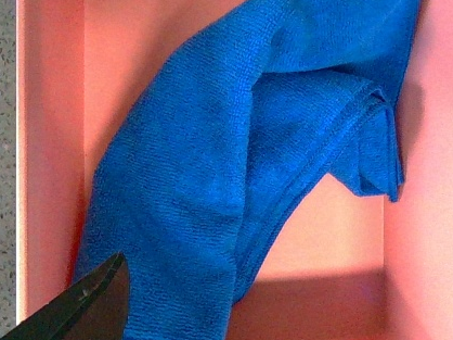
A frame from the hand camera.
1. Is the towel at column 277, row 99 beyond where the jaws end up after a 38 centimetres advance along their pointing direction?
No.
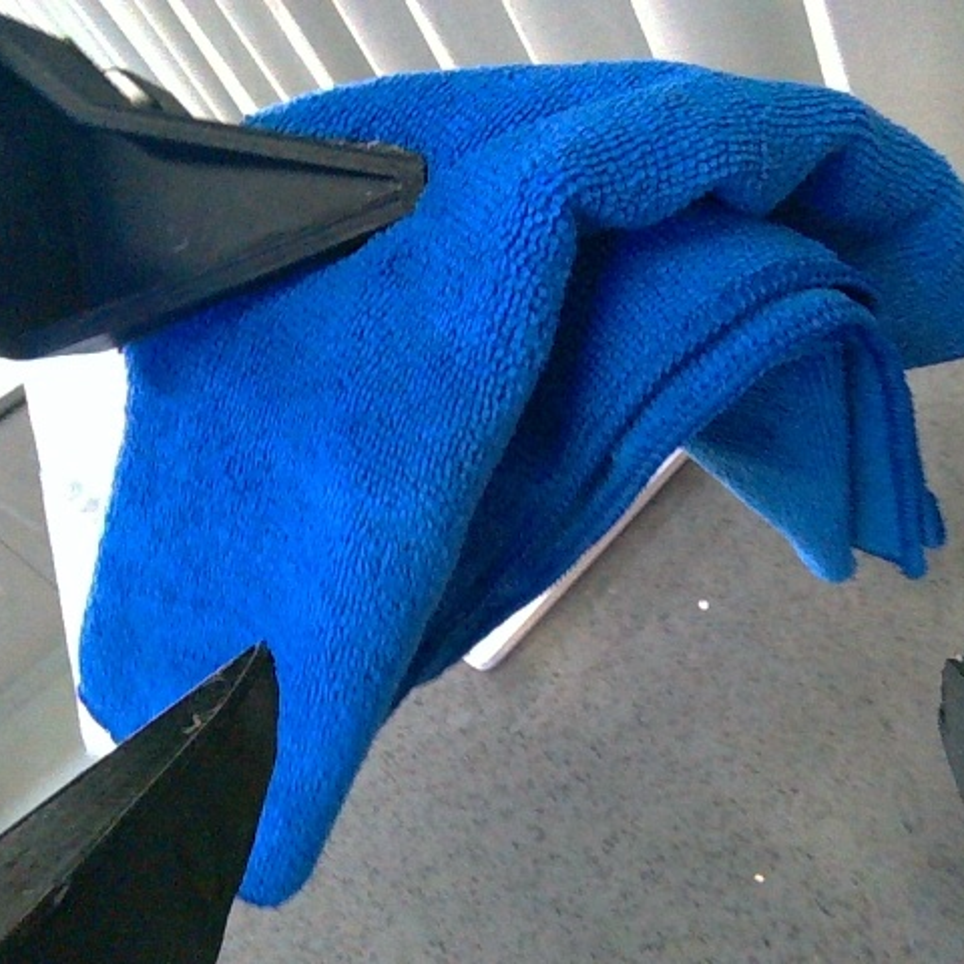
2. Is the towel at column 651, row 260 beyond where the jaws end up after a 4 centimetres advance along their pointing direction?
Yes.
